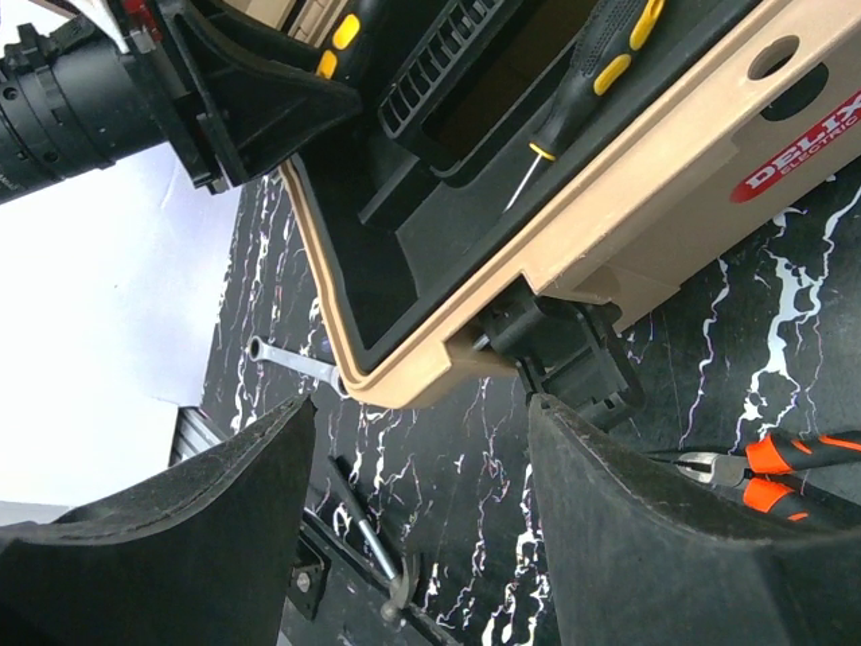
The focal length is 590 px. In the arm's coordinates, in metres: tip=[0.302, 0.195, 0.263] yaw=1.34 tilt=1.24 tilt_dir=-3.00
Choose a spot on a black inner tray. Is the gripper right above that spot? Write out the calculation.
Black inner tray: at (412, 222)
Spot straight below the gripper: (619, 415)
Error right in the image ≈ -0.133 m
Error up in the image ≈ 0.121 m
Image right, in the arm's axes = (cos(yaw), sin(yaw)) = (cos(1.34), sin(1.34)) = (0.229, 0.973)
Image up, in the arm's axes = (-sin(yaw), cos(yaw)) = (-0.973, 0.229)
Move = error right · image right + error up · image up = -0.133 · (0.229, 0.973) + 0.121 · (-0.973, 0.229) = (-0.148, -0.102) m
Target = tip + move = (0.302, 0.195) + (-0.148, -0.102) = (0.154, 0.093) m
Length of the move = √((-0.148)² + (-0.102)²) = 0.180 m
Lined up (within 0.02 m)? 0.180 ≥ 0.02, so no
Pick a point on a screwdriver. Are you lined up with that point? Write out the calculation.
Screwdriver: at (614, 57)
Spot straight below the gripper: (619, 415)
Error right in the image ≈ 0.010 m
Error up in the image ≈ 0.147 m
Image right, in the arm's axes = (cos(yaw), sin(yaw)) = (cos(1.34), sin(1.34)) = (0.229, 0.973)
Image up, in the arm's axes = (-sin(yaw), cos(yaw)) = (-0.973, 0.229)
Move = error right · image right + error up · image up = 0.010 · (0.229, 0.973) + 0.147 · (-0.973, 0.229) = (-0.141, 0.043) m
Target = tip + move = (0.302, 0.195) + (-0.141, 0.043) = (0.161, 0.238) m
Length of the move = √((-0.141)² + 0.043²) = 0.147 m
Lined up (within 0.02 m)? 0.147 ≥ 0.02, so no
